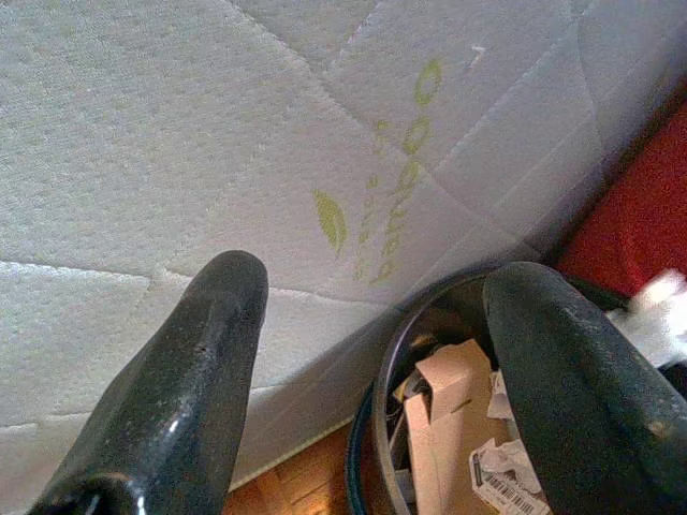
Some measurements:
Can you tell me which is farther away, the spot at column 223, row 295 or the spot at column 41, row 403?
My answer is the spot at column 41, row 403.
distance from camera to the spot at column 519, row 161 (mm)?
The camera is 297 mm from the spot at column 519, row 161.
I need to know which is nearer the camera, the spot at column 32, row 88 or the spot at column 453, row 355.
The spot at column 32, row 88, it seems.
the depth at the spot at column 223, row 170 (mm)?
I'd estimate 166 mm.
Is the separation between the spot at column 487, row 48 and the camera under 90 mm? Write 1 for yes and 0 for no.
0
Now find how far the spot at column 487, row 48 is from the spot at column 519, row 161. Measure in mm.
About 118 mm, straight-line.
